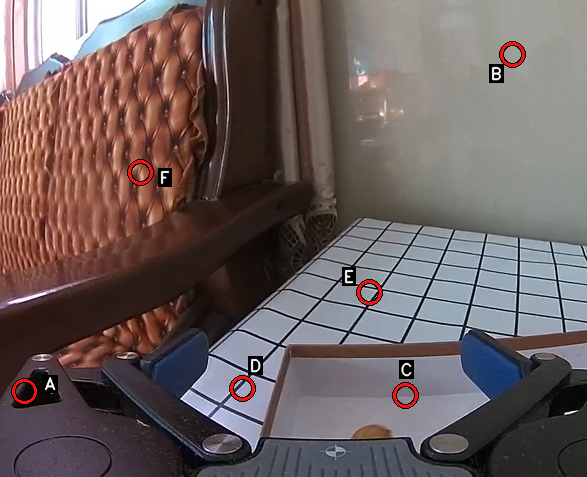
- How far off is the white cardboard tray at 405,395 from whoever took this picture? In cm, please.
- About 23.8 centimetres
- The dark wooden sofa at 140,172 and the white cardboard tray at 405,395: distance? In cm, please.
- About 46.4 centimetres
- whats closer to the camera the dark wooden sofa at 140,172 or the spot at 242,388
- The spot at 242,388
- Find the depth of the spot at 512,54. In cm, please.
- About 42.5 centimetres
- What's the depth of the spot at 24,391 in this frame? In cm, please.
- About 7.1 centimetres
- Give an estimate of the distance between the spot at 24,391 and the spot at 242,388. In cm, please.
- About 21.7 centimetres
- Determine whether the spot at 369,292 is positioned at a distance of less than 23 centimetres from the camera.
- Nope
